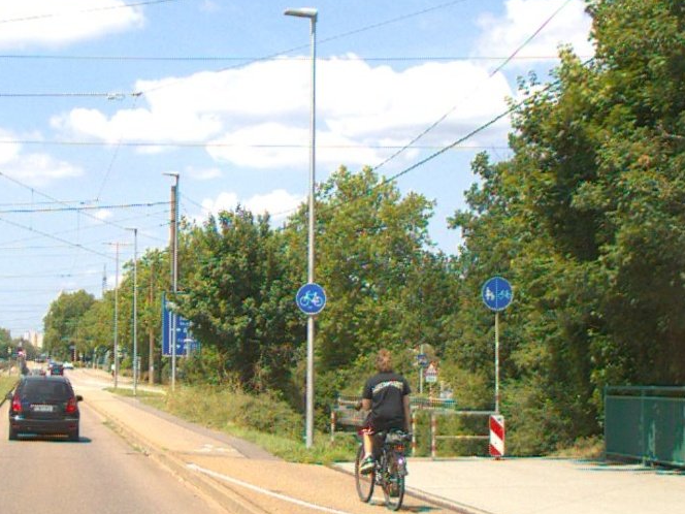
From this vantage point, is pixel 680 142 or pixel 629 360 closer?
pixel 680 142

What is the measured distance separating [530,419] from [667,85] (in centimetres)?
1177

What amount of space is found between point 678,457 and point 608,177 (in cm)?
473

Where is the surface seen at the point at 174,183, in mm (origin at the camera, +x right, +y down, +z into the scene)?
(-6379, -2703, 63401)

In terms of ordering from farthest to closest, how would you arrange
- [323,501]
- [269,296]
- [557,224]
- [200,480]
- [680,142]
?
[269,296], [557,224], [680,142], [200,480], [323,501]

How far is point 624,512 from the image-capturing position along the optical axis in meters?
19.4

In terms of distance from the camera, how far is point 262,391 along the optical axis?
165 feet

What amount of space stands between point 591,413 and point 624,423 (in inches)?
178

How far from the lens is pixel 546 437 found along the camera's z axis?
36.9m

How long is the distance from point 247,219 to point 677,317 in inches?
977

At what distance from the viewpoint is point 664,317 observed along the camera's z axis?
28552 millimetres

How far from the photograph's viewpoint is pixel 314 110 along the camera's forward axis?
34366 mm

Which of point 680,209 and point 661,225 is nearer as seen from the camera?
point 661,225

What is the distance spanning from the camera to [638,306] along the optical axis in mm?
30248

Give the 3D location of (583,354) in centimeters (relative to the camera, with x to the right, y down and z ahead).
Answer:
(487, 192, 3484)

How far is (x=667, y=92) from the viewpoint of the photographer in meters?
28.0

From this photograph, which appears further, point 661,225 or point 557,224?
point 557,224

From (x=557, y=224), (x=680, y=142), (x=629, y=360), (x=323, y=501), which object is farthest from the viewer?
(x=629, y=360)

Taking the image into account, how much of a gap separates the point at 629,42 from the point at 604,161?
5.60 feet

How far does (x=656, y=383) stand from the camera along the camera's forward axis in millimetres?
32184

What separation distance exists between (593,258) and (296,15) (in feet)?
28.4

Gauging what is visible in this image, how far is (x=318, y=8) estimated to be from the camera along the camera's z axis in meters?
34.4

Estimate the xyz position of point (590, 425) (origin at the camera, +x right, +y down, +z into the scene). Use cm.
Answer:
(512, 336, 3550)
